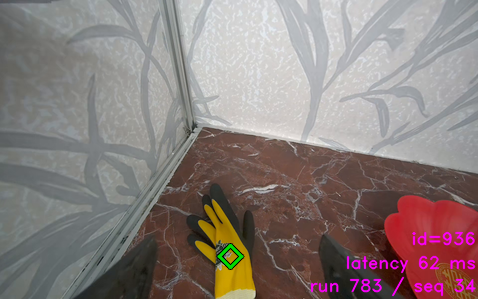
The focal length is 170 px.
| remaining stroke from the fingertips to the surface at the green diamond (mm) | 99 |
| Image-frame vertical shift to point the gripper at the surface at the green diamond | down |
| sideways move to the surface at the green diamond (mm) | 9 left |
